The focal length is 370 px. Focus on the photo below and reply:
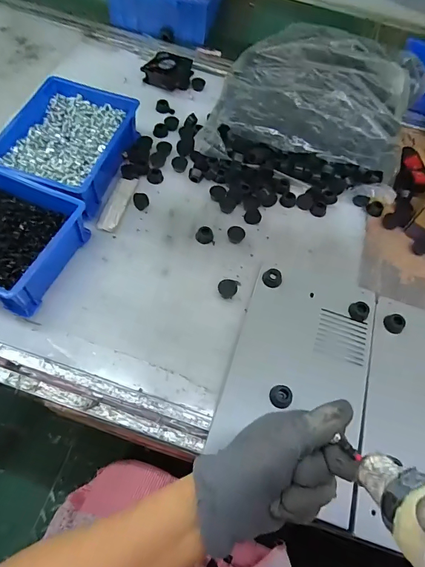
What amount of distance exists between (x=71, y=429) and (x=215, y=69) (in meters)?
1.01

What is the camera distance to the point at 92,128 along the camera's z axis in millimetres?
560

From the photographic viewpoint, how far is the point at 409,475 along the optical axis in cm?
20.0

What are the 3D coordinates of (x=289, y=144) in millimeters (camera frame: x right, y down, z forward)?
(113, -205, 550)

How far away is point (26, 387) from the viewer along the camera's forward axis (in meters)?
0.41

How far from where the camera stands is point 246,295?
48.4cm

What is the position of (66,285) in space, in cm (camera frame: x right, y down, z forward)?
(-18.7, 0.2, 47.8)

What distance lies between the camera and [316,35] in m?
0.65

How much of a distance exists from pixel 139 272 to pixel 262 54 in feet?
1.45

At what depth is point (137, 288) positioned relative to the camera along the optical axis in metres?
0.48

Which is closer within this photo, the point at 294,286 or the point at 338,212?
the point at 294,286

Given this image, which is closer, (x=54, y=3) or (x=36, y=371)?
(x=36, y=371)

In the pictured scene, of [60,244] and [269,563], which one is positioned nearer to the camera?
[60,244]

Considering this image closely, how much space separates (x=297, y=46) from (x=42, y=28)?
1.585 ft

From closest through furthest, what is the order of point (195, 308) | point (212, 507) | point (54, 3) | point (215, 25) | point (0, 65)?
point (212, 507), point (195, 308), point (0, 65), point (215, 25), point (54, 3)

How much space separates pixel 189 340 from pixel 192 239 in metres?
0.15

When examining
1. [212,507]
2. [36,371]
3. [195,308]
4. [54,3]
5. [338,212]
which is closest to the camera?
[212,507]

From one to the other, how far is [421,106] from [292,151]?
31.4 cm

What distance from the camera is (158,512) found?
272 millimetres

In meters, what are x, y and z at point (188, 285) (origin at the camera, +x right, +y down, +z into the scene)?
(-0.032, 0.003, 0.491)

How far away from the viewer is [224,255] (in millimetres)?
518

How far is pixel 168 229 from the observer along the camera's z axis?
53.1cm

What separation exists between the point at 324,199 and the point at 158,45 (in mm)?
453
